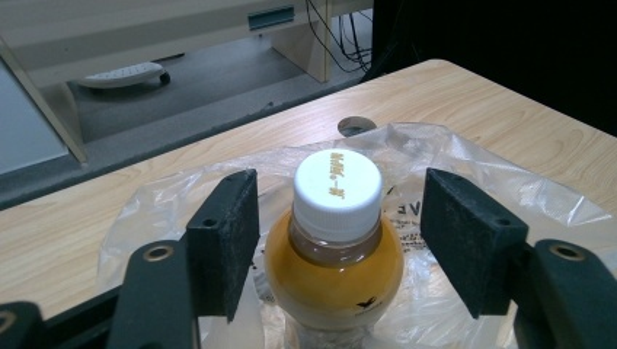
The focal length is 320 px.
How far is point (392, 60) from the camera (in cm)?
138.4
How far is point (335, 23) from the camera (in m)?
1.572
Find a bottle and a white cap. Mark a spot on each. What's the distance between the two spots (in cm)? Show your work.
Bottle: pixel (332, 243), depth ≈ 10.5 cm
White cap: pixel (336, 181), depth ≈ 10.2 cm
Difference in the image plane ≈ 2.1 cm
Depth difference = 10.5 − 10.2 = 0.3 cm
Distance = √(difference in the image plane² + depth difference²) = √(2.1² + 0.3²) = 2.1 cm
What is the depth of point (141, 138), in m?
1.368
